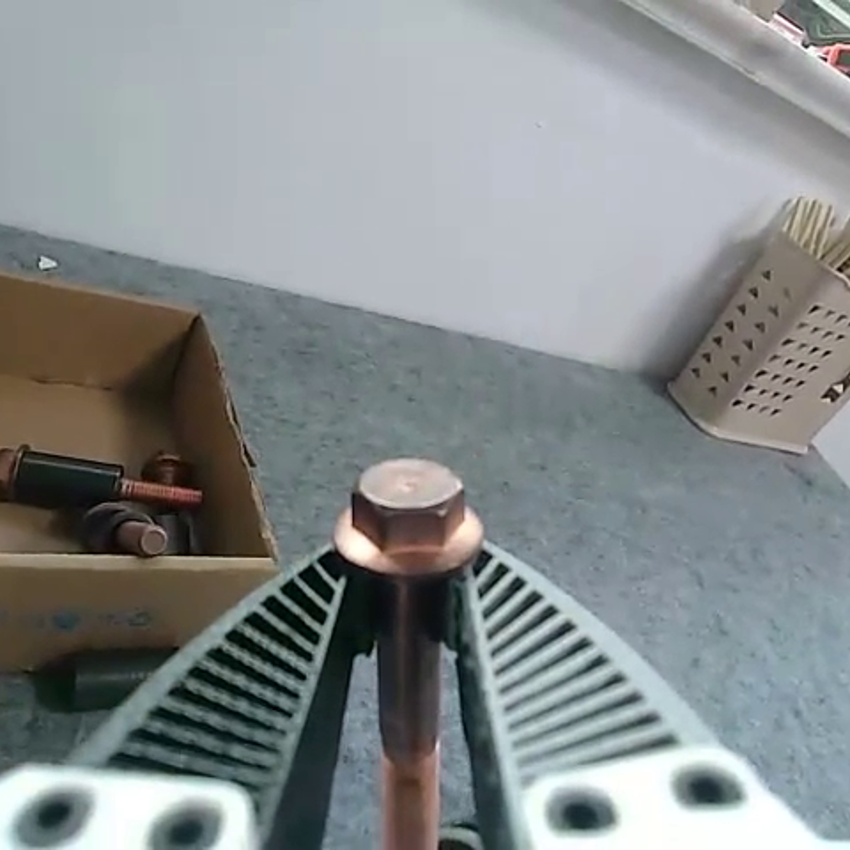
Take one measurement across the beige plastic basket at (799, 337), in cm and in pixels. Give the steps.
True size ≈ 16.0 cm
Opposite edges: (737, 440), (847, 279)
Size in the image = √((847 − 737)² + (440 − 279)²) = 195 px
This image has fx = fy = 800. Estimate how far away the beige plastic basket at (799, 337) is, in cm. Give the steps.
Depth = focal length × true size ÷ size in the image = 800 × 16.0 ÷ 195 = 65.6 cm
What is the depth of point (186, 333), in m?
0.359
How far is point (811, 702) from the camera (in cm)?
43.5
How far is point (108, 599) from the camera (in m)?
0.240
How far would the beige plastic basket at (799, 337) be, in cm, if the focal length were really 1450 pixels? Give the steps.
Depth = focal length × true size ÷ size in the image = 1450 × 16.0 ÷ 195 = 119.0 cm
